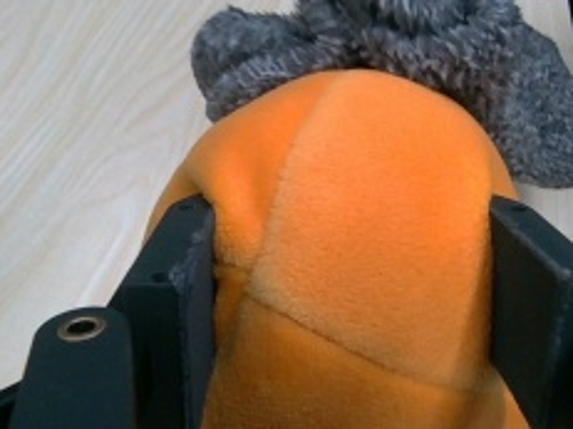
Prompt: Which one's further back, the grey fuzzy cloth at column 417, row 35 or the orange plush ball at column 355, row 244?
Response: Between the grey fuzzy cloth at column 417, row 35 and the orange plush ball at column 355, row 244, the more distant from the lens is the grey fuzzy cloth.

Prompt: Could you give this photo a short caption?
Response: Gripper holding an orange plush

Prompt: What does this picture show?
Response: A dark gripper is holding a soft orange plush object with a fuzzy grey item behind it, over a pale wood-grain surface.

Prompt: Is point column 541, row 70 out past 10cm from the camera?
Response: yes

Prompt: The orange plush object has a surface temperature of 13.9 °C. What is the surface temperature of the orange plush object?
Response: Its surface temperature is 13.9 °C.

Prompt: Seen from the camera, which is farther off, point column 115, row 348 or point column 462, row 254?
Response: Between point column 115, row 348 and point column 462, row 254, the more distant from the lens is point column 462, row 254.

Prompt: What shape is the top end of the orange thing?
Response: It is rounded, like a dome.

